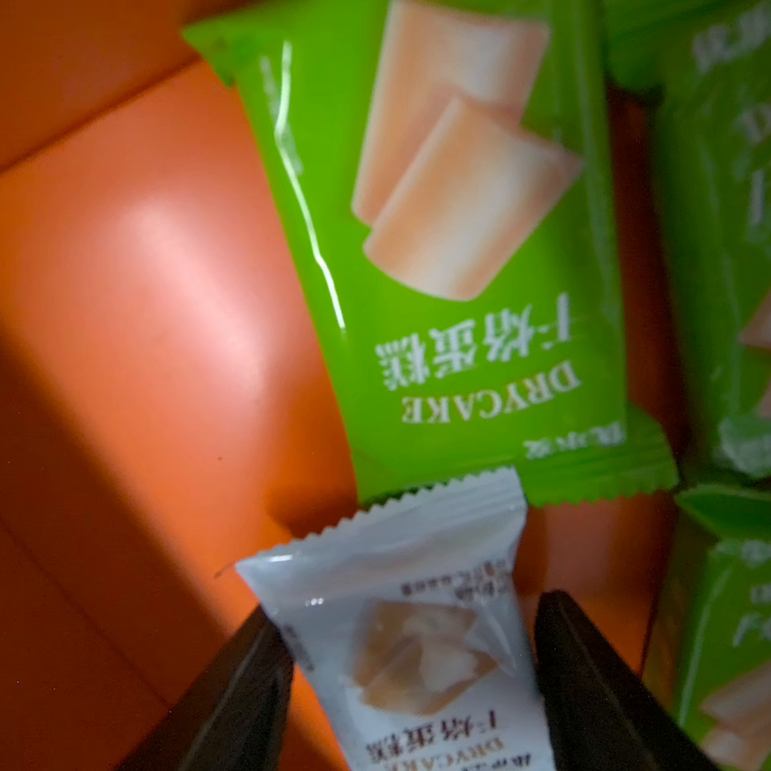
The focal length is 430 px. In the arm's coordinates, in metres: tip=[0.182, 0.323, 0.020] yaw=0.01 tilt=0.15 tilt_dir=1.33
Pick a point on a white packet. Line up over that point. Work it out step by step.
White packet: pixel (387, 598)
Going straight down, the gripper lands at: (398, 628)
Offset right in the image: about -0.003 m
Offset up in the image: about 0.017 m
Image right, in the arm's axes = (cos(yaw), sin(yaw)) = (cos(0.01), sin(0.01)) = (1.000, 0.010)
Image up, in the arm's axes = (-sin(yaw), cos(yaw)) = (-0.010, 1.000)
Move = offset right * image right + offset up * image up = -0.003 * (1.000, 0.010) + 0.017 * (-0.010, 1.000) = (-0.003, 0.017) m
Goal = tip + move = (0.182, 0.323) + (-0.003, 0.017) = (0.179, 0.340) m
Distance to move = sqrt((-0.003)^2 + 0.017^2) = 0.017 m
Lined up to begin with (within 0.02 m)? 0.017 < 0.02, so yes
